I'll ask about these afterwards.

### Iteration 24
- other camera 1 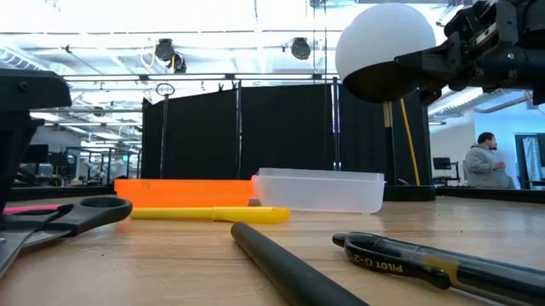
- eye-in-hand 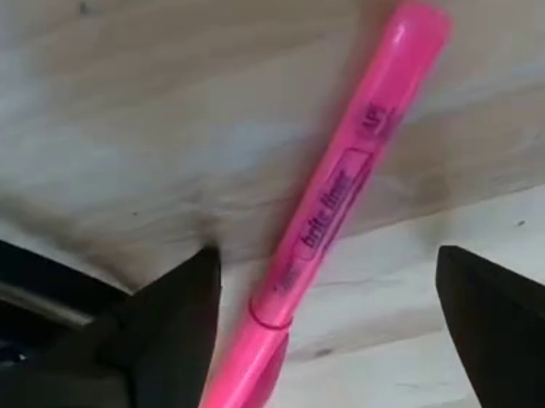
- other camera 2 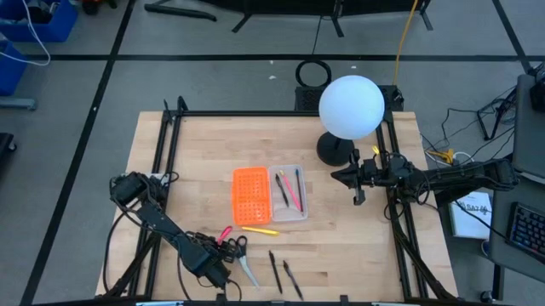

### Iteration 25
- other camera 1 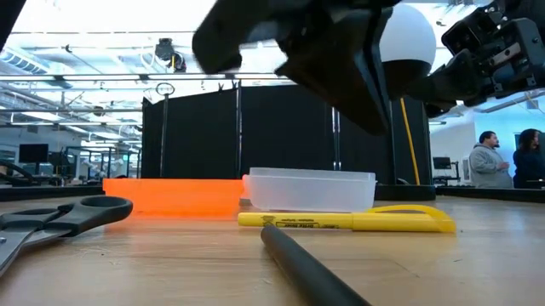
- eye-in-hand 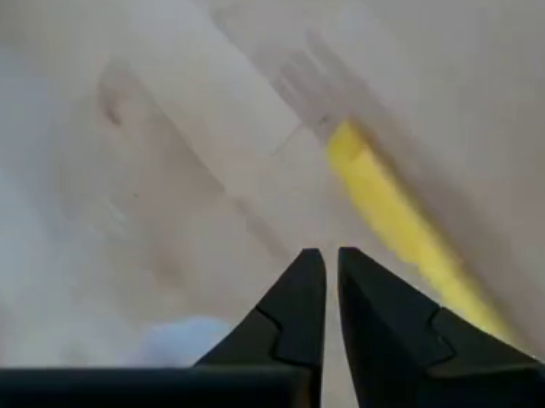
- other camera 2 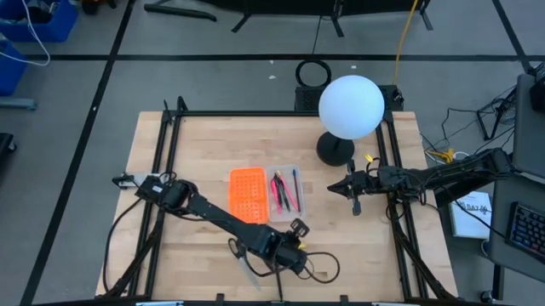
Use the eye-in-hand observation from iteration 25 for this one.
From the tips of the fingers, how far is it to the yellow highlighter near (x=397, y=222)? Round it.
The yellow highlighter near (x=397, y=222) is 0.06 meters away.

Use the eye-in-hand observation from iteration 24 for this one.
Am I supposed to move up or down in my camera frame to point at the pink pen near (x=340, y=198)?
I'd say up.

